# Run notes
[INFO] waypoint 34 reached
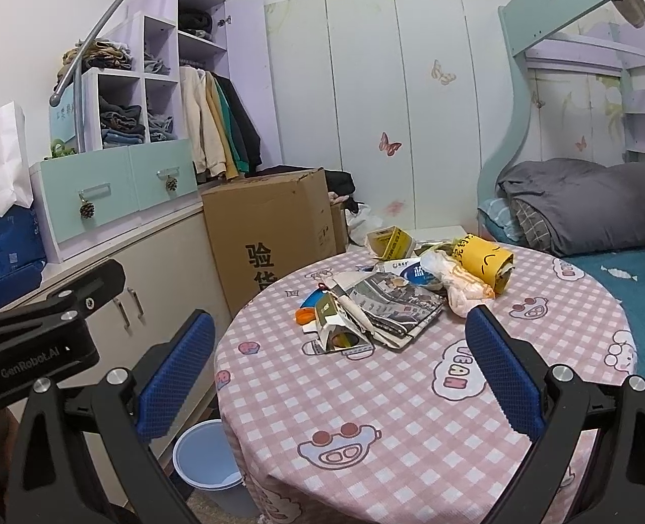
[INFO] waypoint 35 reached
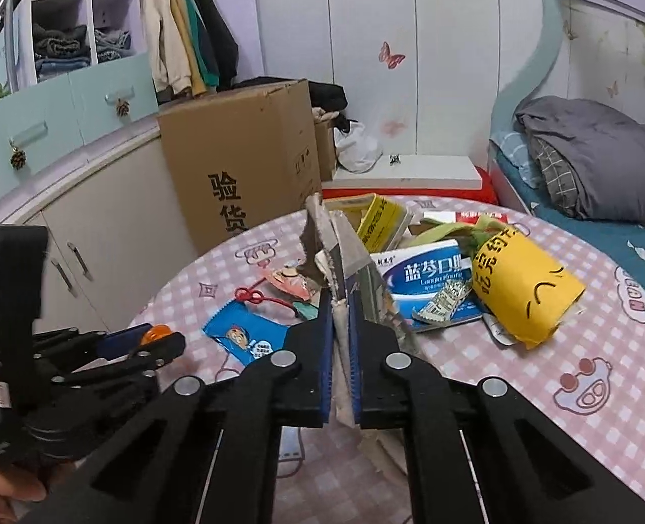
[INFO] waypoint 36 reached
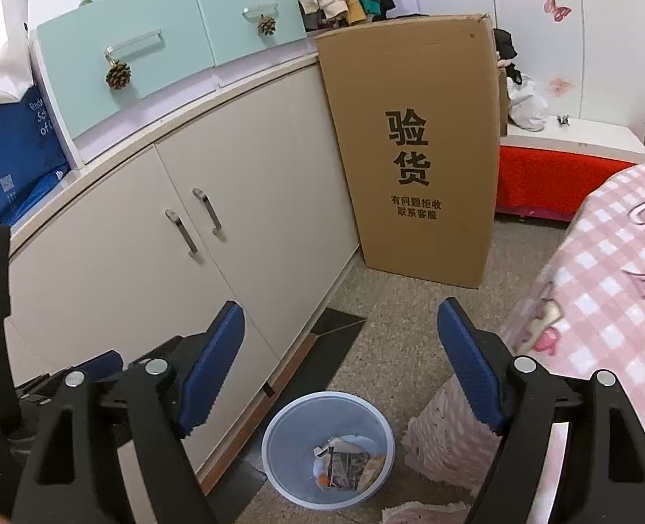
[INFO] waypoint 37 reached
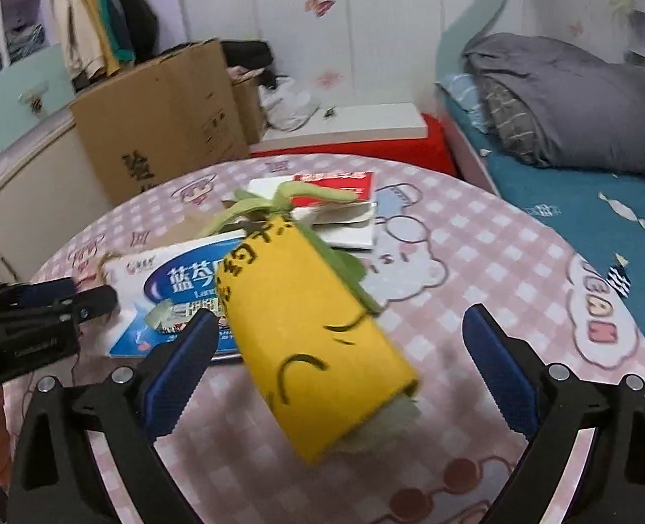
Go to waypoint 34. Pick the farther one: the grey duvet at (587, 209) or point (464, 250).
The grey duvet at (587, 209)
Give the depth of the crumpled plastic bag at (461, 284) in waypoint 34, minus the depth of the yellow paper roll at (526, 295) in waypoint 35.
17.8 cm
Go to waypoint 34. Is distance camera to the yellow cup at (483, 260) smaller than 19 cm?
No
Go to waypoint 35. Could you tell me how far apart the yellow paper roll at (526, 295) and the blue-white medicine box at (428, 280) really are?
9.9 cm
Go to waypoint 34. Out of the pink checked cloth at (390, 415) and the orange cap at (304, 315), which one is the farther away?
The orange cap
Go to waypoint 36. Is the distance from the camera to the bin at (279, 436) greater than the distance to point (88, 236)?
Yes
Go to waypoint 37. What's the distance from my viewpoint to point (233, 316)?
11.9 cm
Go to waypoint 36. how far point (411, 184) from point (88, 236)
77.9 cm
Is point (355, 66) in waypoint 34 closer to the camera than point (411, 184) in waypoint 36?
No
